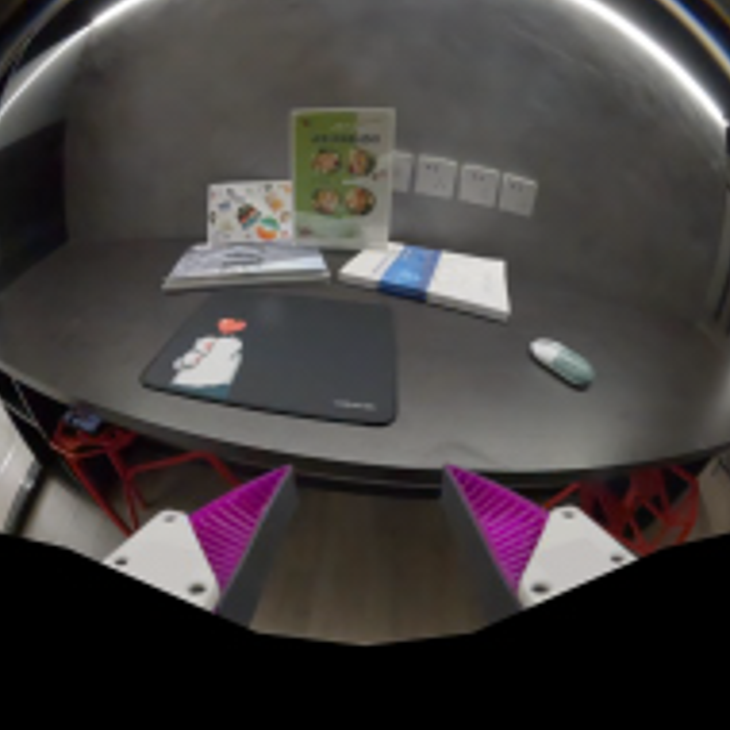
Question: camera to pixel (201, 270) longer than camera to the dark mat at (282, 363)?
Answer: yep

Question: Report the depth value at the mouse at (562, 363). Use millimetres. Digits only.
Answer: 414

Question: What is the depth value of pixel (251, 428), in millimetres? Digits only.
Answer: 301

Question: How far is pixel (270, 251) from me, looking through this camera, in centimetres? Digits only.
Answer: 65.3

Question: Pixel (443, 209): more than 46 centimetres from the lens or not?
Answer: yep

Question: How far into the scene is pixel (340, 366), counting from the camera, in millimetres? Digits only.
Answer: 384

